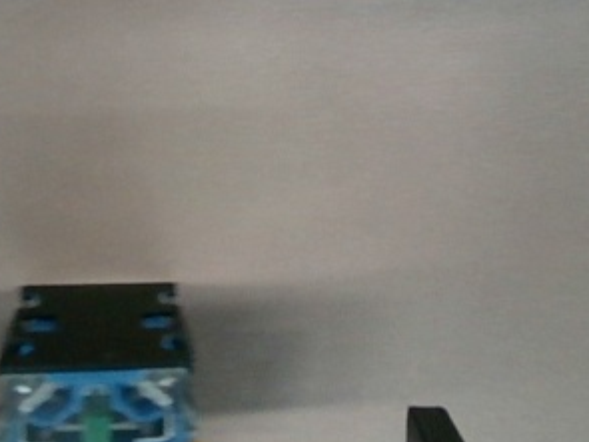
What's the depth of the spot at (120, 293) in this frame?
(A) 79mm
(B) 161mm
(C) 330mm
(B) 161mm
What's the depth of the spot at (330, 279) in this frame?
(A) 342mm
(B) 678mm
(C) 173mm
(C) 173mm
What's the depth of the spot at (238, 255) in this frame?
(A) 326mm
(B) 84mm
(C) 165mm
(C) 165mm
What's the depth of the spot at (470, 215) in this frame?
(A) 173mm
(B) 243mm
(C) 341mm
(A) 173mm
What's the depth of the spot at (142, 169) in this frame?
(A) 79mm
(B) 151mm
(B) 151mm
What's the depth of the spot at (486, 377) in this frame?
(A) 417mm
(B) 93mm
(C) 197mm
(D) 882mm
(C) 197mm
